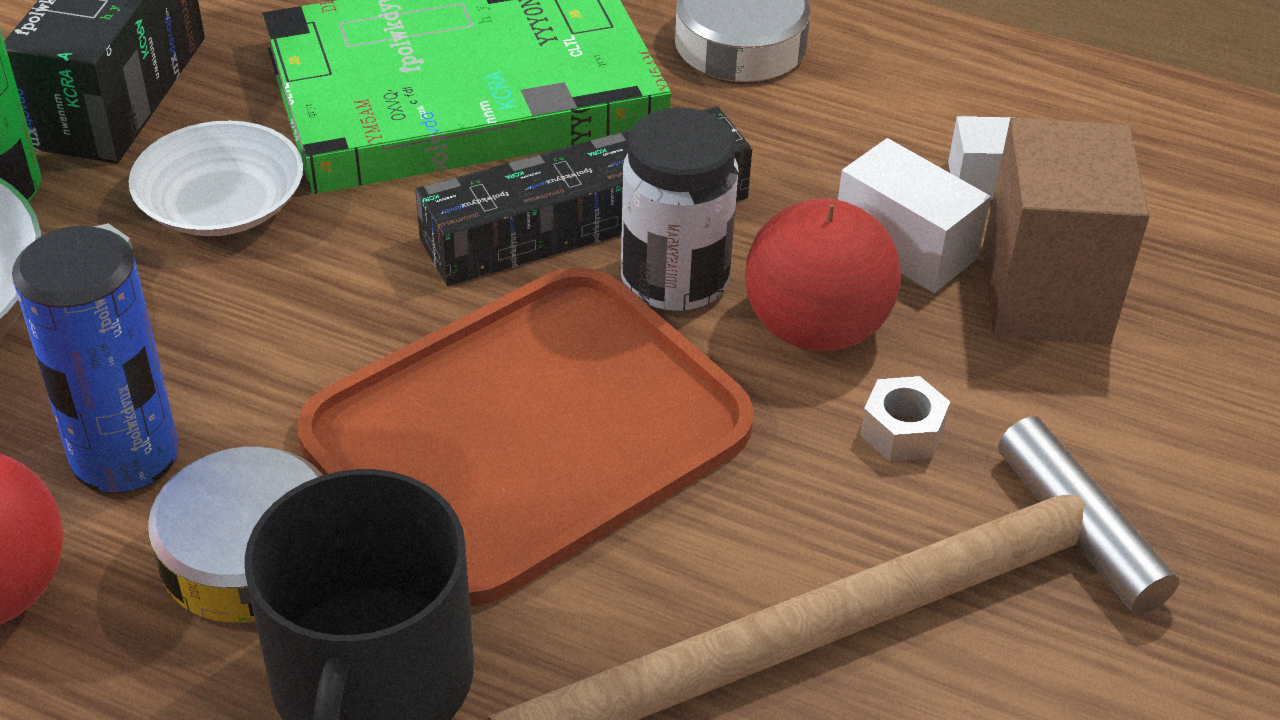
camera to the box seen at (1063, 230) distance pls
The estimated depth of the box seen at (1063, 230) from the camera is 90.4 cm.
How far off is the box seen at (1063, 230) from the nut seen at (906, 403)?
The distance from the nut seen at (906, 403) to the box seen at (1063, 230) is 11.9 cm.
Distance of the can seen at (97, 357) from the lens?
The depth of the can seen at (97, 357) is 79.9 cm.
Depth reading at the book seen at (454, 82)?
The range from the camera to the book seen at (454, 82) is 106.6 cm.
Between the can seen at (97, 357) and the book seen at (454, 82), what's the distance?
The direct distance between the can seen at (97, 357) and the book seen at (454, 82) works out to 34.1 cm.
Can you tell how far the nut seen at (906, 403) is from the camera?
The nut seen at (906, 403) has a depth from the camera of 91.2 cm.
Identify whichever of the spot at (639, 523) and the spot at (727, 73) lies farther from the camera.
Between the spot at (639, 523) and the spot at (727, 73), the greater distance from the camera belongs to the spot at (727, 73).
